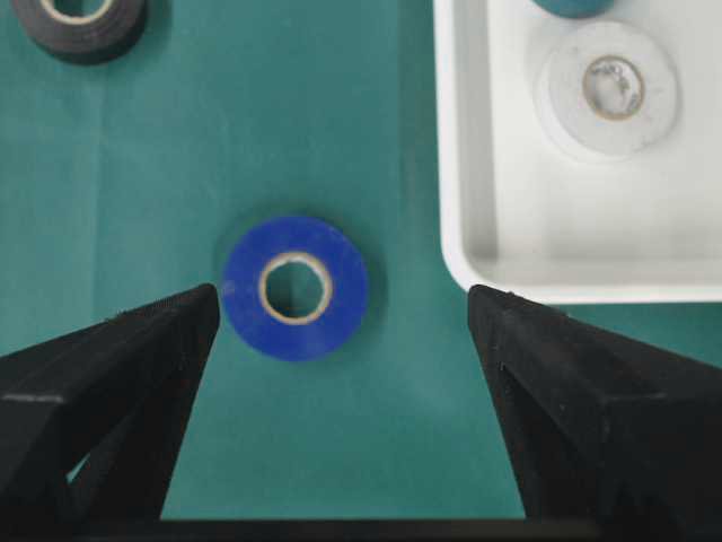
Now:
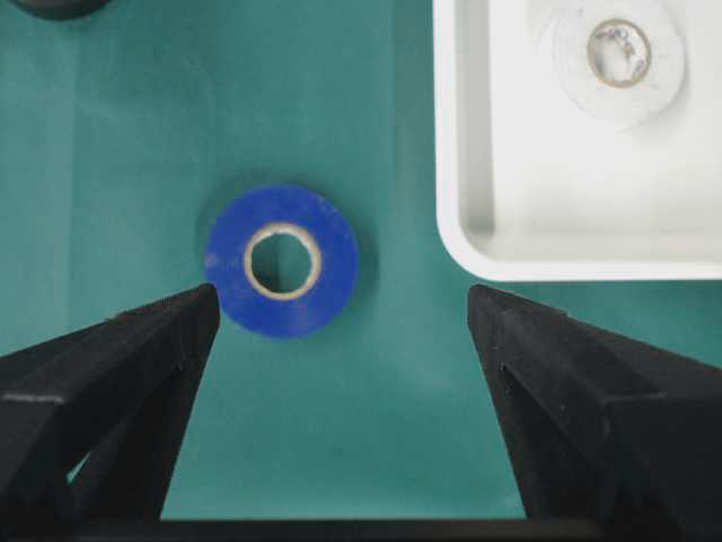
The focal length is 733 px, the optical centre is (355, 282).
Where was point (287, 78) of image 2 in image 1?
[298, 116]
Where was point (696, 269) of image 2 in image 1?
[693, 291]
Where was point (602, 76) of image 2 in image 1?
[598, 109]
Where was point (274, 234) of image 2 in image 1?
[287, 262]
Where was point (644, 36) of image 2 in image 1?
[637, 72]
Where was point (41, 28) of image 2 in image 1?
[69, 74]
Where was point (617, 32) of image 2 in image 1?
[611, 68]
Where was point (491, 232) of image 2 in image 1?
[494, 259]
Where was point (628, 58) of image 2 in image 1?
[623, 92]
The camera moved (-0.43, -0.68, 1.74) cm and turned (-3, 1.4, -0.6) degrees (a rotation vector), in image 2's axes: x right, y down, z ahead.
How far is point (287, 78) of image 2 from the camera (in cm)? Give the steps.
In image 1: (298, 116)
Lens distortion: small
Corrected for the turn = (298, 116) rotated by (3, -1.4, 0.6) degrees = (281, 74)
Shift in x = 281 - 287 = -6 px, too small to triangulate
Depth by eye ≈ 37.3 cm
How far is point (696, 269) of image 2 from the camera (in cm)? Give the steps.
In image 1: (693, 291)
Lens distortion: small
Corrected for the turn = (693, 291) rotated by (3, -1.4, 0.6) degrees = (672, 256)
Shift in x = 672 - 696 = -24 px
Pixels from centre = 672 - 355 = 317 px
Depth = (focal length * move right - pixels from centre * move ahead) / shift = (733 * (-0.43) - 317 * 1.74) / (-24) = (-315.19 - 551.58) / (-24) = -866.77 / (-24) = 36.1 cm
